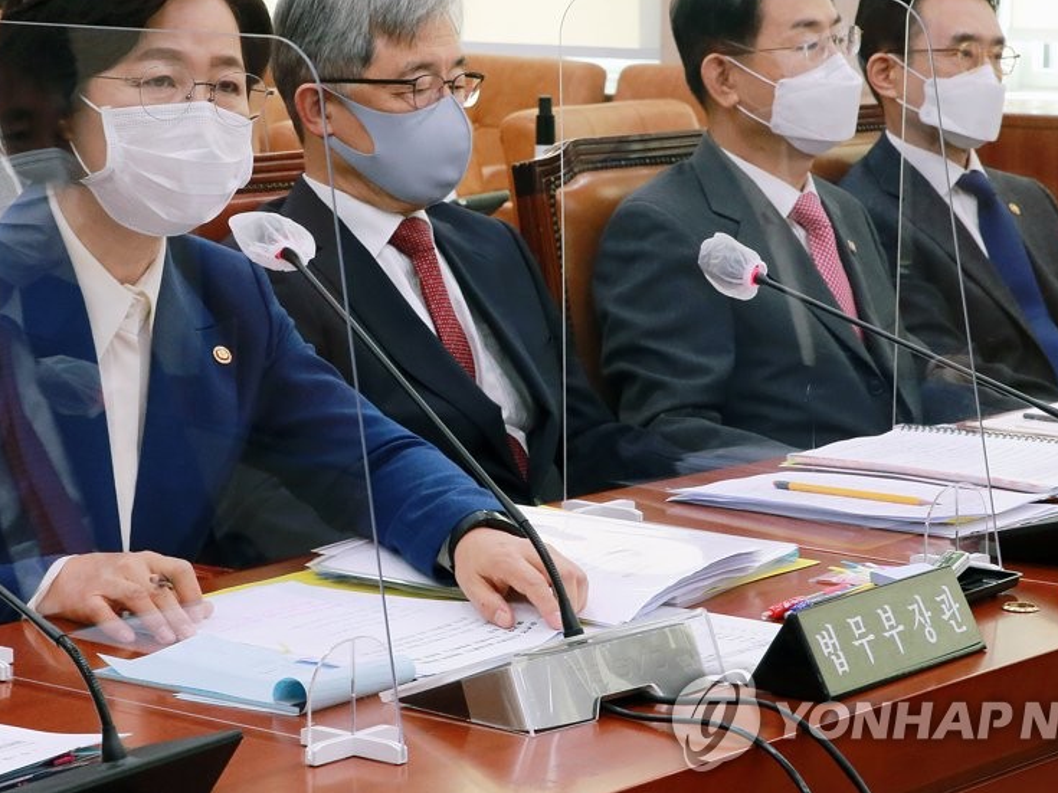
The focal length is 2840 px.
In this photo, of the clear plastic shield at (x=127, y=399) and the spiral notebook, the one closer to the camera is the clear plastic shield.
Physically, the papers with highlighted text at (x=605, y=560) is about 0.4 m in length.
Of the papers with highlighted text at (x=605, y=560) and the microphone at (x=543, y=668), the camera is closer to the microphone.
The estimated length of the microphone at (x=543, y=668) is 0.4 m.
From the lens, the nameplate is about 2.1 m away.
